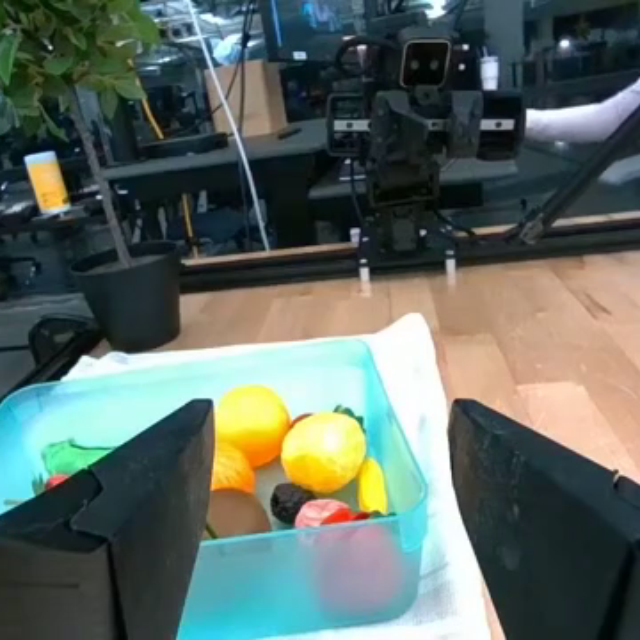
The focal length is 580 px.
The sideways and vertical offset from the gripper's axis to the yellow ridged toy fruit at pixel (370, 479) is 0.038 metres to the right and 0.134 metres down.
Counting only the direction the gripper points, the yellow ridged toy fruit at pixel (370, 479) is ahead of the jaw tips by 0.176 metres.
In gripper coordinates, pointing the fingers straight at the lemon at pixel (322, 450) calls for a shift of 0.012 metres to the right and 0.120 metres down.
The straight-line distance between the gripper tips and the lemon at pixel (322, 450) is 0.220 metres.
